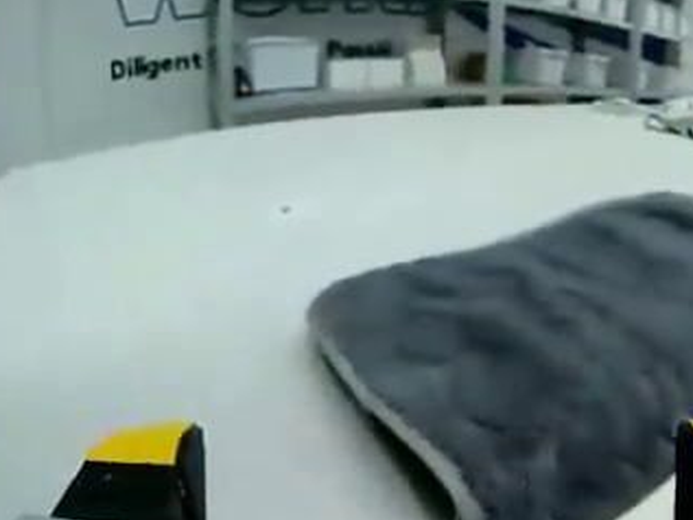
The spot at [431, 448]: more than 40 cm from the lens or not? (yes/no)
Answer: no
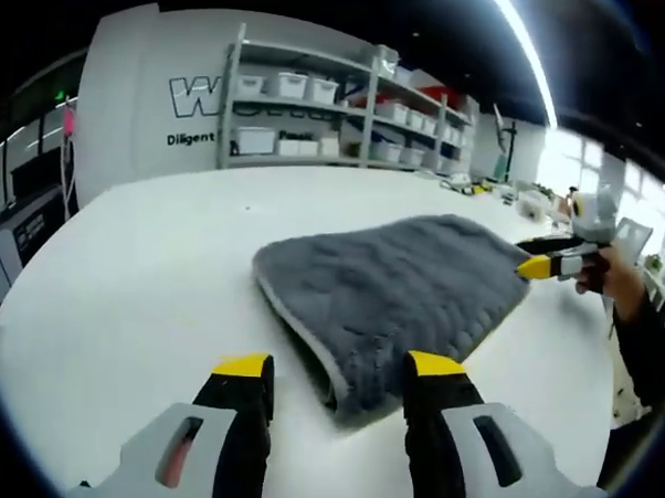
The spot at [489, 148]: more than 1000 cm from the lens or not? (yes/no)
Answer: no
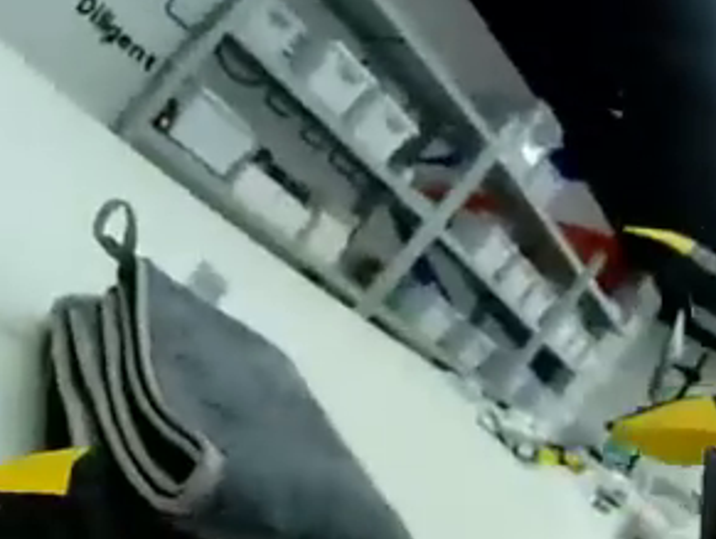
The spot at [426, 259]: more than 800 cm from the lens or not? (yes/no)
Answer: no
